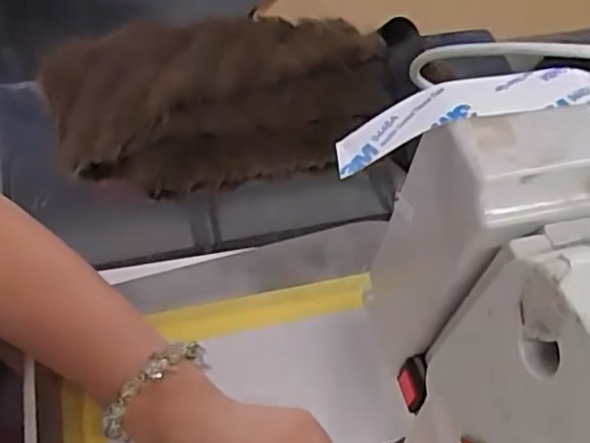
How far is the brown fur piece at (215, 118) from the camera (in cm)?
49.6
